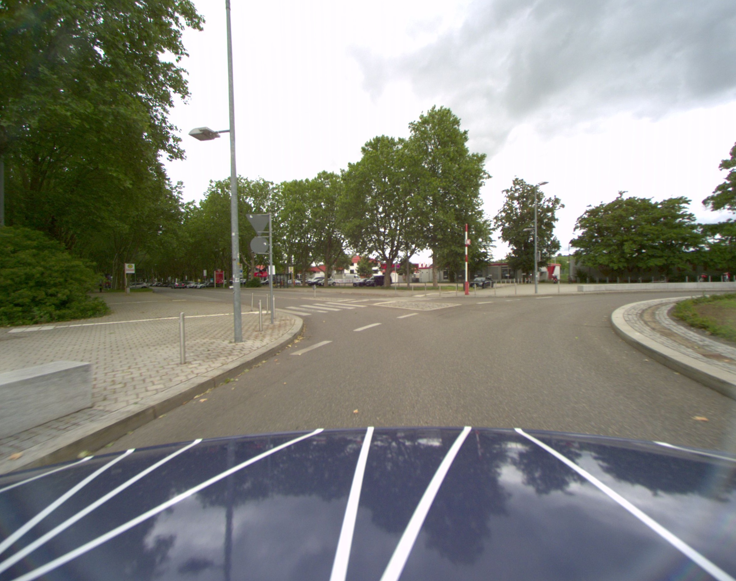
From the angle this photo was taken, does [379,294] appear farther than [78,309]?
Yes

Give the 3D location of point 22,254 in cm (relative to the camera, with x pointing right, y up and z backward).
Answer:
(-1312, 137, -1106)

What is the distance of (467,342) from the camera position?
7.64 meters

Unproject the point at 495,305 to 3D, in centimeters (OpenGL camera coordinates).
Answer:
(748, -87, -1672)

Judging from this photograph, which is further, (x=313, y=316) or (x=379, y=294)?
(x=379, y=294)

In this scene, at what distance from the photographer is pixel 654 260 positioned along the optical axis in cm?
3195

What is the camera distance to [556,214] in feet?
140

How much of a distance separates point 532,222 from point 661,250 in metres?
14.1

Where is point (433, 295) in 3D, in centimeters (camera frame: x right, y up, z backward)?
(614, -49, -2651)

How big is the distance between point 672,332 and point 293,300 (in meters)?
20.4

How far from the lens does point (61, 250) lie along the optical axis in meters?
12.6

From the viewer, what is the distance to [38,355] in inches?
258

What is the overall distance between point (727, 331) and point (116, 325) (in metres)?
18.5

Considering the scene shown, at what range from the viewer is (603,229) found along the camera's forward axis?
3595cm

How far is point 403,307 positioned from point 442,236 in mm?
21386

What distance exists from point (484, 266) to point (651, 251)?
2084cm

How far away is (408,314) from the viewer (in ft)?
44.8

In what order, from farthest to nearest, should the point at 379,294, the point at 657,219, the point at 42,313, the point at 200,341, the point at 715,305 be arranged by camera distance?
the point at 657,219 > the point at 379,294 > the point at 715,305 > the point at 42,313 > the point at 200,341

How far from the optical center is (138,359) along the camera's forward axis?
6037mm

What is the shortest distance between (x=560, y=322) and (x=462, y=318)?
344cm

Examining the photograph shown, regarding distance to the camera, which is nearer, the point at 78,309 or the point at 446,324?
the point at 446,324

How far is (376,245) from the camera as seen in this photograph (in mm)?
36025

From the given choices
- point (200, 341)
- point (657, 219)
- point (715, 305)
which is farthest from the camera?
point (657, 219)
